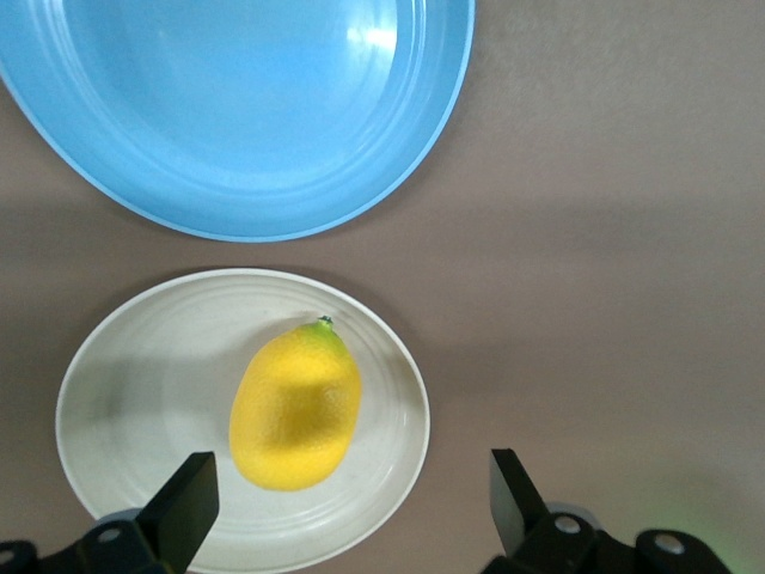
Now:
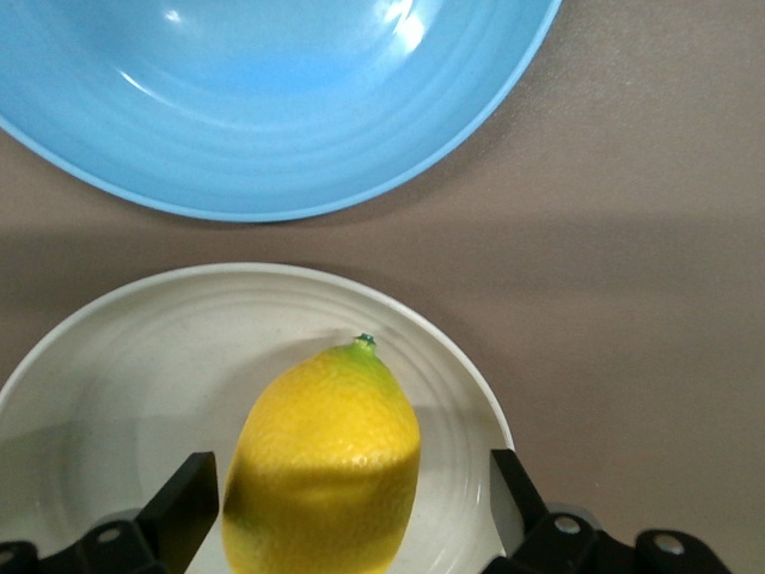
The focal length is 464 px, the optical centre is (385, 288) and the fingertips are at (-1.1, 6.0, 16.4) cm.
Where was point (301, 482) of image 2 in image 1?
[283, 410]
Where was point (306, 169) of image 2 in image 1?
[288, 205]
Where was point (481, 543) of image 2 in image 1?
[408, 453]
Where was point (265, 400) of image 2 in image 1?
[259, 358]
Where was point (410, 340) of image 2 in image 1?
[357, 319]
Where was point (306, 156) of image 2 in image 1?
[287, 194]
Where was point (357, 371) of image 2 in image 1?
[320, 340]
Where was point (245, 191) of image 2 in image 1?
[246, 220]
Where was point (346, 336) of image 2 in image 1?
[313, 317]
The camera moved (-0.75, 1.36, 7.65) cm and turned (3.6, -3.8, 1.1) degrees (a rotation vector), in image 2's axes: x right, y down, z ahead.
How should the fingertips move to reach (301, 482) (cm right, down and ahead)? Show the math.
In image 1: (283, 410)
Lens distortion: small
Without the rotation = (283, 410) rotated by (-3.6, 3.8, -1.1) degrees = (316, 442)
Disparity in y = 442 - 482 = -40 px
Pixels from centre = 442 - 288 = 154 px
Depth = (focal length * move down - pixels from centre * move ahead) / disparity = (464 * 1.36 - 154 * 7.65) / (-40) = (631.04 - 1178.1) / (-40) = -547.06 / (-40) = 13.7 cm
Right of the camera = (x - centre x) * depth / focal length = (301 - 385) * 13.7 / 464 = -2.5 cm
Down from the camera = (y - centre y) * depth / focal length = (482 - 288) * 13.7 / 464 = 5.7 cm
From the fingertips = (right, down, depth) - fingertips = (-2.5, 5.7, 13.7) - (-1.1, 6.0, 16.4) = (-1.4, -0.3, -2.7) cm
Between the fingers? maybe
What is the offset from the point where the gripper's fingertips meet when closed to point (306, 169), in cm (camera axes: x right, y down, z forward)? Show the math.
In image 1: (288, 205)
Lens distortion: small
Without the rotation = (288, 205) rotated by (-3.6, 3.8, -1.1) degrees = (319, 237)
Disparity in y = 237 - 169 = 68 px
Pixels from centre = 237 - 288 = -51 px
Depth = (focal length * move down - pixels from centre * move ahead) / disparity = (464 * 1.36 - (-51) * 7.65) / 68 = (631.04 - (-390.15)) / 68 = 1021.19 / 68 = 15.0 cm
Right of the camera = (x - centre x) * depth / focal length = (306 - 385) * 15.0 / 464 = -2.6 cm
Down from the camera = (y - centre y) * depth / focal length = (169 - 288) * 15.0 / 464 = -3.8 cm
From the fingertips = (right, down, depth) - fingertips = (-2.6, -3.8, 15.0) - (-1.1, 6.0, 16.4) = (-1.5, -9.8, -1.4) cm
Between the fingers? no
